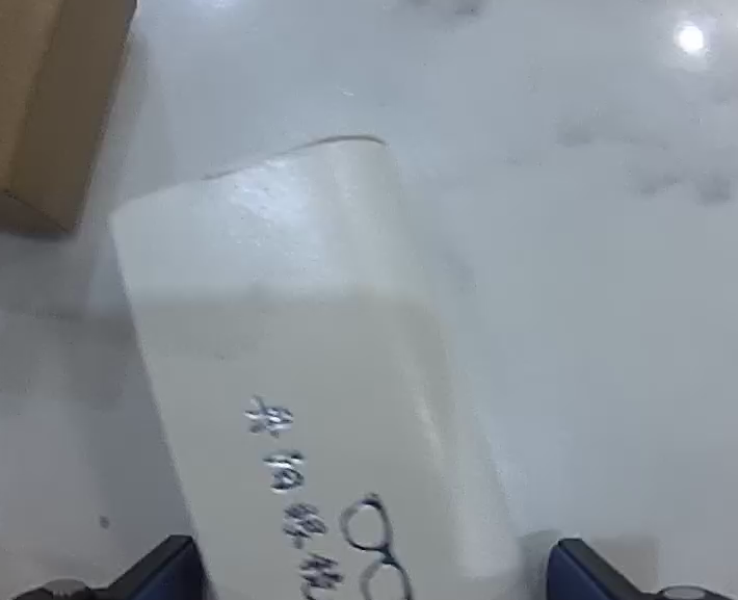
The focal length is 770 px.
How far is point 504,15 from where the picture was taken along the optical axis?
0.170 m

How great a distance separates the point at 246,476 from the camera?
0.108 metres

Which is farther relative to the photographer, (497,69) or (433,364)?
(497,69)

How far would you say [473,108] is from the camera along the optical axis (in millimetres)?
166

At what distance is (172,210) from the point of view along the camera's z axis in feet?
0.379

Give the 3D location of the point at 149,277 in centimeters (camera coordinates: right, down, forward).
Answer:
(-3.3, -0.4, 11.5)

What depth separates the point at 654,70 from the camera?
17.0cm

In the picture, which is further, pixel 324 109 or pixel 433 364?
pixel 324 109

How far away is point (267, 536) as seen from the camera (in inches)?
4.18

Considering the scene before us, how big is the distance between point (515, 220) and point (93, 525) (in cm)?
10.8

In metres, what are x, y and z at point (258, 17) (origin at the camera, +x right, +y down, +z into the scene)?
(-0.025, -0.065, 0.167)

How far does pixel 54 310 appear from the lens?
154 mm

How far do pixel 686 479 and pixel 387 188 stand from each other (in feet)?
0.305

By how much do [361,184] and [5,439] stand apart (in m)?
0.094

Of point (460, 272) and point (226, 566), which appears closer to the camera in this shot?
point (226, 566)

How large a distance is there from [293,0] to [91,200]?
0.064m

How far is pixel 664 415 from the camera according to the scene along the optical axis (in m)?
0.156

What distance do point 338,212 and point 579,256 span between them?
0.068 m

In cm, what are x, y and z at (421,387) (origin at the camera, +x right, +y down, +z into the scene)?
(0.8, 1.2, 11.0)

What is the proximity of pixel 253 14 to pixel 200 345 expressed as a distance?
9.1 cm

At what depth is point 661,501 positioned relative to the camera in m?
0.153
